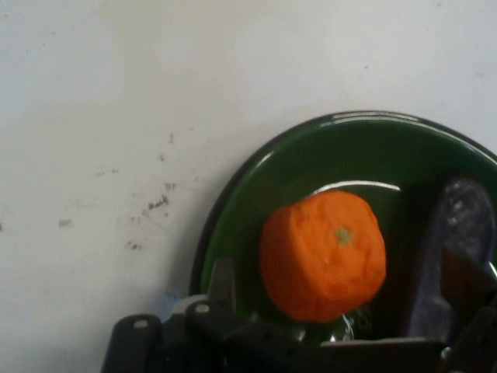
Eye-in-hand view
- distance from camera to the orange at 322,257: 22.2 centimeters
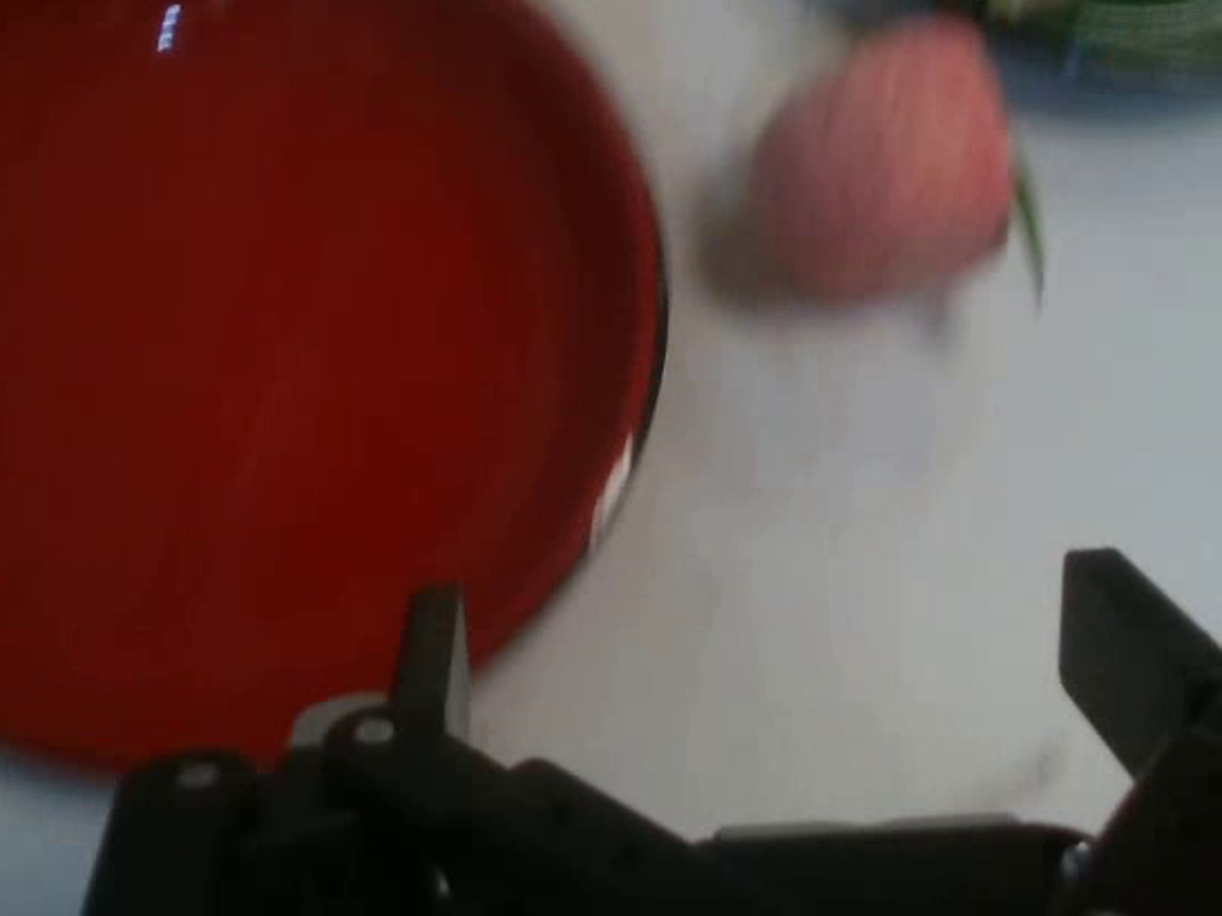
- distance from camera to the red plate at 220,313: 38.8 centimeters
